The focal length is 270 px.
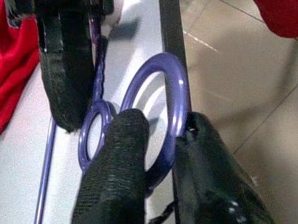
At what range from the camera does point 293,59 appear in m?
0.852

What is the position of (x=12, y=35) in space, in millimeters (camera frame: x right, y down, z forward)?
(-173, -96, 332)

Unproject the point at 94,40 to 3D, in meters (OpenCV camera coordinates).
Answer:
(-0.039, -0.050, 0.189)

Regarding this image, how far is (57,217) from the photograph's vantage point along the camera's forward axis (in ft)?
0.616

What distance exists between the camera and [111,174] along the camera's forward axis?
63 mm

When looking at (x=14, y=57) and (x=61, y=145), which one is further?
(x=14, y=57)

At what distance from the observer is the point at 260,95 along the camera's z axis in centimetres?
90.6

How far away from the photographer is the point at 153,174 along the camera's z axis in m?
0.094

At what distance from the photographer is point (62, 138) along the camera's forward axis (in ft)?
0.707

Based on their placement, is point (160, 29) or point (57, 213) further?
point (57, 213)

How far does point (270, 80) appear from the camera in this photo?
2.926 ft

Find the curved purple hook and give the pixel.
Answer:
(172, 113)

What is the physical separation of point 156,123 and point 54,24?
86 mm

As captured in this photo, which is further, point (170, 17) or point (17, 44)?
point (17, 44)

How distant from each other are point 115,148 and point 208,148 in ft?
0.081

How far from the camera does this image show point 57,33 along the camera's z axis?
15.7cm

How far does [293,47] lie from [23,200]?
2.880ft

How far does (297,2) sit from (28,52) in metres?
0.302
